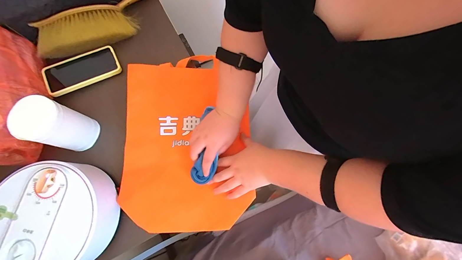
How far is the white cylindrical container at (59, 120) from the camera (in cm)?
40.8
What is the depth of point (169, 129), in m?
0.406
